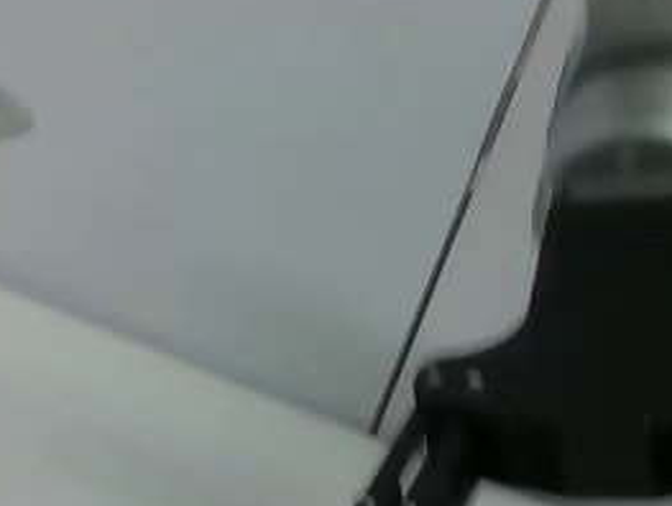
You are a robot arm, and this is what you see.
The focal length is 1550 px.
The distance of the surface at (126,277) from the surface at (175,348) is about 51 mm.
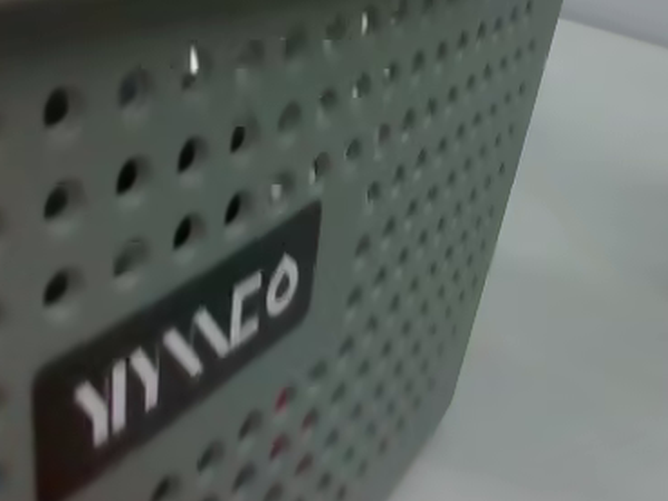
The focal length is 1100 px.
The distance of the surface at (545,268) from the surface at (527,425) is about 110 mm.
